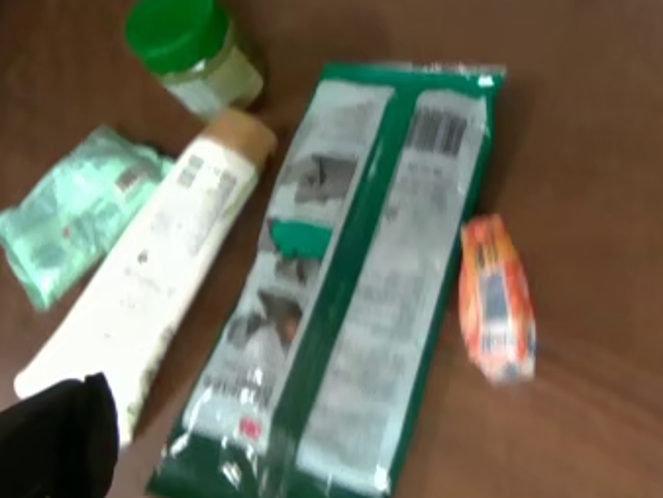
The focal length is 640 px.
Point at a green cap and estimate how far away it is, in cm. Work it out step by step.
Location: (179, 20)
Endpoints: (134, 52), (216, 0)
Apparent span = sqrt((216 - 134)^2 + (52 - 0)^2) = 97 px
True span ≈ 6.4 cm
Distance = focal length * true span / apparent span = 640 * 6.4 / 97 = 42.2 cm
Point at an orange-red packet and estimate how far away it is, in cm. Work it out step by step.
Location: (493, 308)
Endpoints: (485, 216), (503, 382)
Apparent span = sqrt((503 - 485)^2 + (382 - 216)^2) = 167 px
True span ≈ 8.5 cm
Distance = focal length * true span / apparent span = 640 * 8.5 / 167 = 32.6 cm
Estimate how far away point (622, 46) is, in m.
0.430
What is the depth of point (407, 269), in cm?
37.4
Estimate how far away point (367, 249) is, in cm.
38.7
